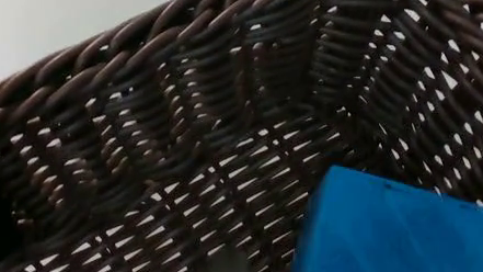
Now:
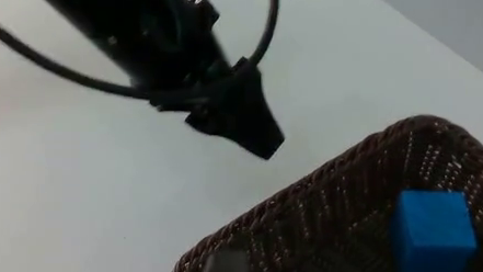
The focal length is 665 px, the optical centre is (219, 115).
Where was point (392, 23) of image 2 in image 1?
out of view
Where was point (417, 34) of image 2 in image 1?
out of view
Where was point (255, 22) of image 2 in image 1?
out of view
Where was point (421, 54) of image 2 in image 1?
out of view
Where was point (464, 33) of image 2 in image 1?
out of view
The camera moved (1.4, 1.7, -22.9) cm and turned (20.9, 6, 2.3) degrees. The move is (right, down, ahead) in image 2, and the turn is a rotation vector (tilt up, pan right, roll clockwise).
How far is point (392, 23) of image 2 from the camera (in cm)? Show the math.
Same point in image 1: out of view, so can't triangulate
Depth by eye ≈ 77.3 cm
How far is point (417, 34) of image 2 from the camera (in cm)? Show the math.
Same point in image 1: out of view, so can't triangulate
Depth by eye ≈ 76.2 cm
